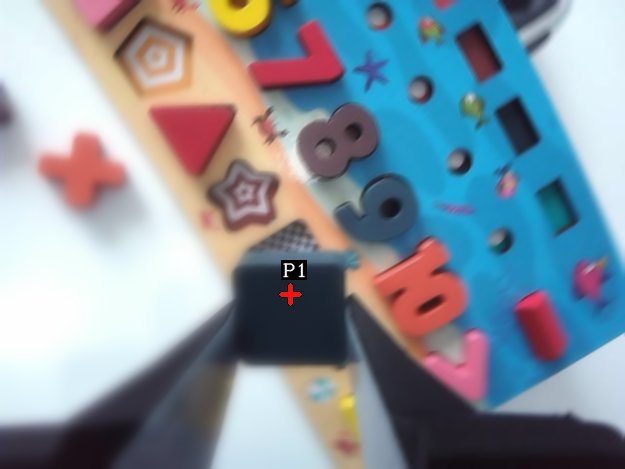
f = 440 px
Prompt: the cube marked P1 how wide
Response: That'd be about 1.1 inches.

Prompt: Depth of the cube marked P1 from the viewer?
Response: 4.4 inches from the camera.

